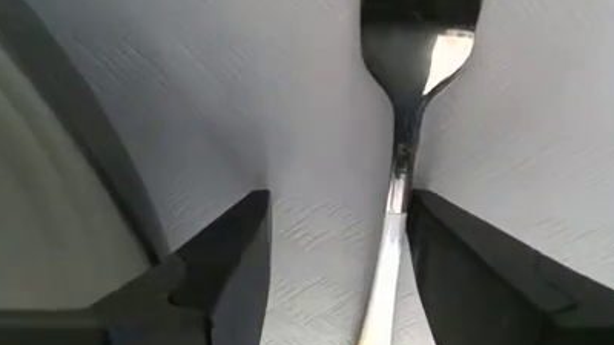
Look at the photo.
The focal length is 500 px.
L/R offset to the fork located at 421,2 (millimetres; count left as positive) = -12
